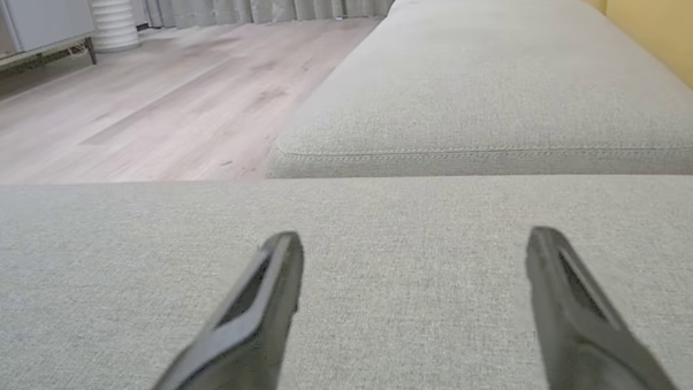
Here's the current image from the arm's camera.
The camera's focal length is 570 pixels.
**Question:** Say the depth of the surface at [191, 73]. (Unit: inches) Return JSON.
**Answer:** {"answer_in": 104.3}

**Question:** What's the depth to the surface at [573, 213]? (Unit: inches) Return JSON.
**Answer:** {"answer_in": 14.6}

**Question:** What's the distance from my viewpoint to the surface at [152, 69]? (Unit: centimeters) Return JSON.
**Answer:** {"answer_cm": 282.5}

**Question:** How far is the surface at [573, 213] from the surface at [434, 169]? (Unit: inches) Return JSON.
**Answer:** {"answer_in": 10.6}

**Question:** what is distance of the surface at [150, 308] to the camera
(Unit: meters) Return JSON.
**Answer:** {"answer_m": 0.322}

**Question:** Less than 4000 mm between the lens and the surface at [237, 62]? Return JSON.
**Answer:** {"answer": true}

